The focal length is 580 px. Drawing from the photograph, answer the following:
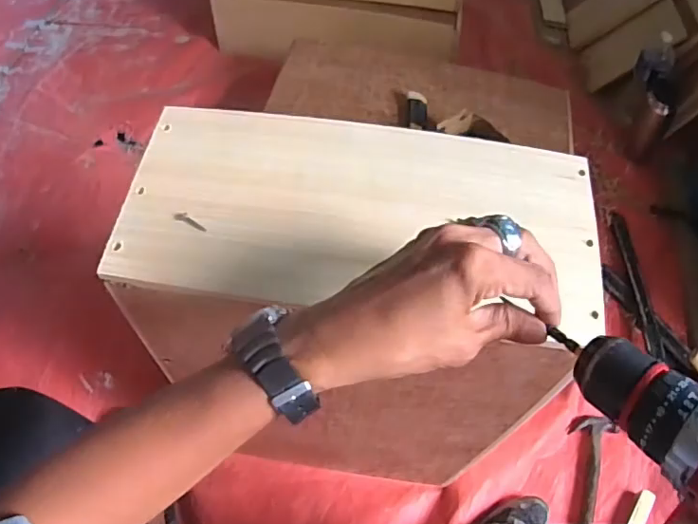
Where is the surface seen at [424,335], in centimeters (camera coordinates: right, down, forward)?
(4.1, 3.9, 31.1)

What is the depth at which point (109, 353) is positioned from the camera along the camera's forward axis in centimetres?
101.2

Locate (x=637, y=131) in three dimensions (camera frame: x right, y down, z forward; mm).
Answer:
(720, -313, 1280)

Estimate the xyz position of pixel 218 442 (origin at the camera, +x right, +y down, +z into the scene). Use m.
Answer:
(-0.071, 0.102, 0.309)

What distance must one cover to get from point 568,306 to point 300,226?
0.221 meters

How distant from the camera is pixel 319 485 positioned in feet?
3.091

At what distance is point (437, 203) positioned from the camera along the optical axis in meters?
0.467

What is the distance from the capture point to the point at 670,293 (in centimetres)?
112.9

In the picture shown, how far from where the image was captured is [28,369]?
968 millimetres

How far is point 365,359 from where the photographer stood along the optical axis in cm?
31.1

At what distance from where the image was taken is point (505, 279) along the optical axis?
31.3 cm

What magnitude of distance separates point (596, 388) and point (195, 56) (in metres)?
1.430

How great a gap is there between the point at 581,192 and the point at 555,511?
2.263 feet

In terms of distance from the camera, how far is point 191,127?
51.0cm

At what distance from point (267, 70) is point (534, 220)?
108.8cm

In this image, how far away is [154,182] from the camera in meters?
0.480
